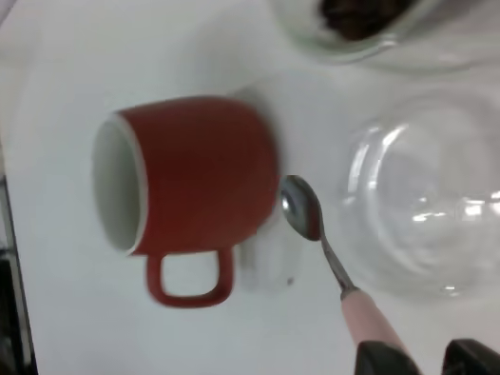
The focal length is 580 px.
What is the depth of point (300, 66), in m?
0.312
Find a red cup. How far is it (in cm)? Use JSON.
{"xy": [187, 187], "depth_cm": 29.9}
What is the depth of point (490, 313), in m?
0.237
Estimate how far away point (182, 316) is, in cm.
46.8
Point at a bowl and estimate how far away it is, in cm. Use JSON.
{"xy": [429, 197], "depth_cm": 25.4}
